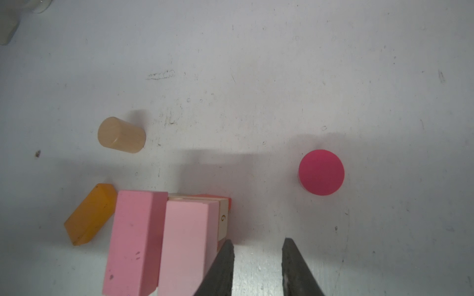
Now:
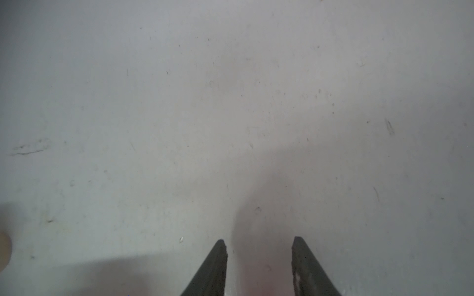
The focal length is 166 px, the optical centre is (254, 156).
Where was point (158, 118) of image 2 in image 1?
[252, 61]
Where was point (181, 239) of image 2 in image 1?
[264, 142]
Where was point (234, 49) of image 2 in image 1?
[316, 13]
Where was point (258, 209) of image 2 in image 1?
[325, 127]
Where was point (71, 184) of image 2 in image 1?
[187, 101]
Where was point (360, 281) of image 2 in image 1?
[401, 182]
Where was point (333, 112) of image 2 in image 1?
[394, 63]
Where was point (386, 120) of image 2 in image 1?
[440, 71]
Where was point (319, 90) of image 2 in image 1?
[385, 46]
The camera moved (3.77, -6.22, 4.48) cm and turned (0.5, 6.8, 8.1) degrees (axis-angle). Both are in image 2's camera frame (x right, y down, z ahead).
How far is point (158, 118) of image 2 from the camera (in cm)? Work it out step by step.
Match in image 1: (252, 61)
Lens distortion: small
Corrected for the turn = (252, 61) rotated by (-0.5, -6.8, -8.1) degrees = (219, 64)
Parallax in x = 219 − 158 = 61 px
Pixels from centre = 219 − 254 = -35 px
Depth = (focal length × move right − pixels from centre × move ahead) / parallax = (166 × 3.77 − (-35) × 4.48) / 61 = (625.82 − (-156.8)) / 61 = 782.62 / 61 = 12.8 cm
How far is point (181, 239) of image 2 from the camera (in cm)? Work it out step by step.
Match in image 1: (264, 142)
Lens distortion: small, but non-square pixels can throw off triangulation
Depth by eye ≈ 10.9 cm
